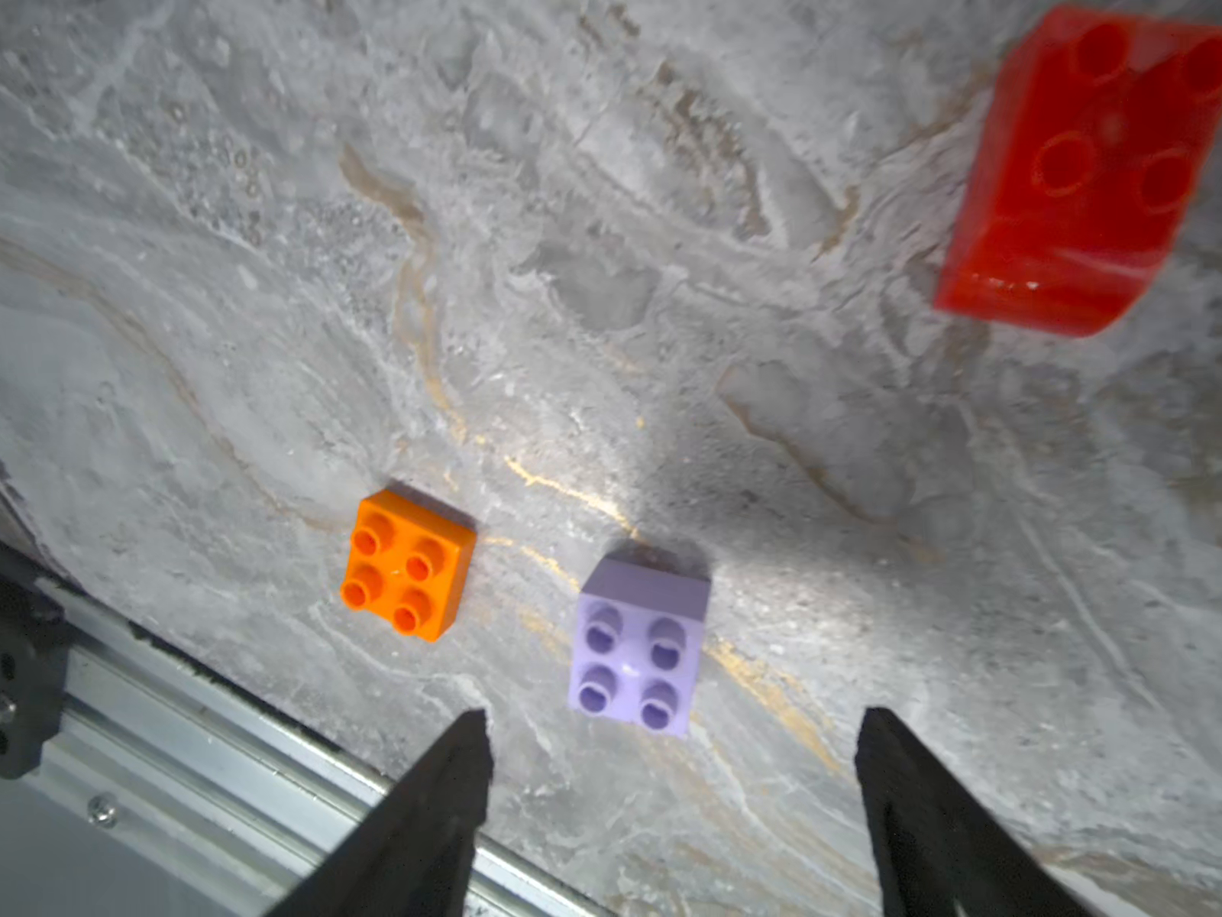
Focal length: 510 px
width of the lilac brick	3 centimeters.
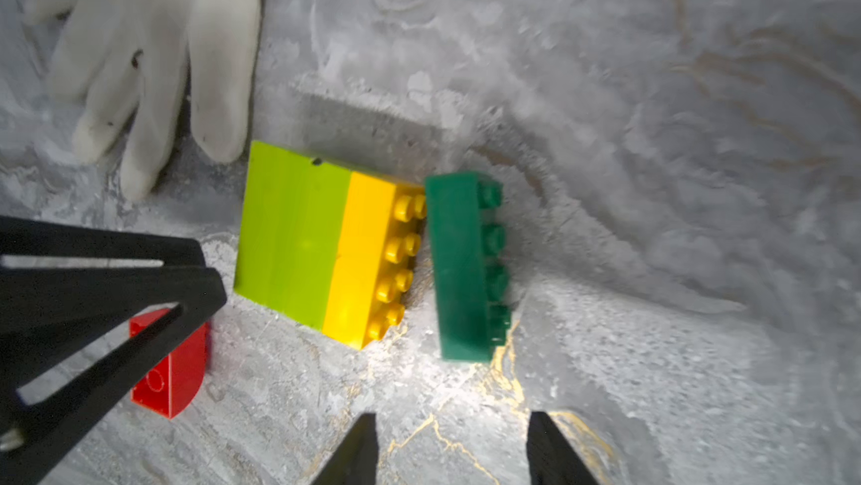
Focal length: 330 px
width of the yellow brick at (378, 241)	3 centimeters.
